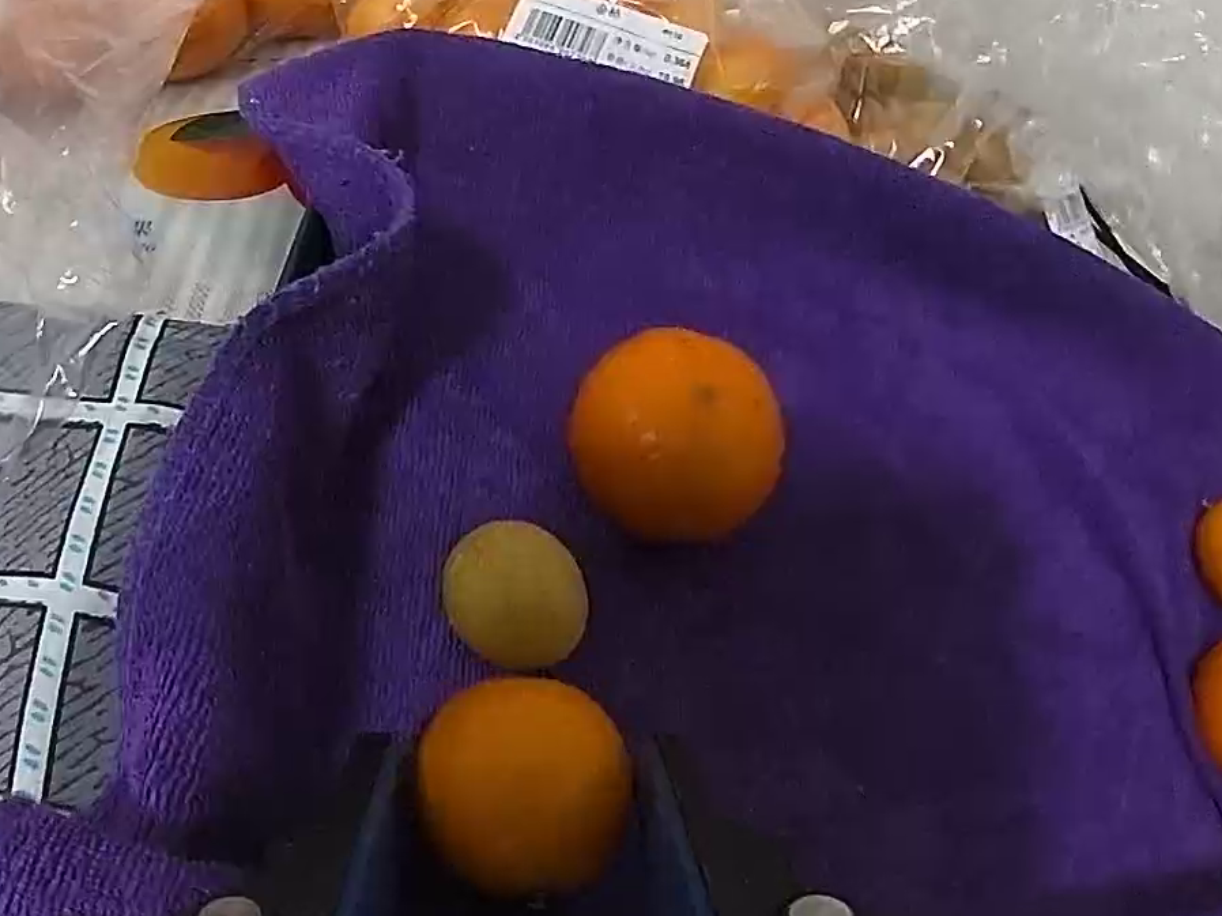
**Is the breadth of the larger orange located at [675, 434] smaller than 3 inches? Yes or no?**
yes

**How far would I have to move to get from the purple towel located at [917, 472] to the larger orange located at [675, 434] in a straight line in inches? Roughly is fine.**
roughly 3 inches

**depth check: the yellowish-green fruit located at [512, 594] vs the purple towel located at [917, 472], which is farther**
the purple towel

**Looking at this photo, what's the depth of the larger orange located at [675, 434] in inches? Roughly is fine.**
roughly 6 inches

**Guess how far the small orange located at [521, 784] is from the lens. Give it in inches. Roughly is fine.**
roughly 4 inches

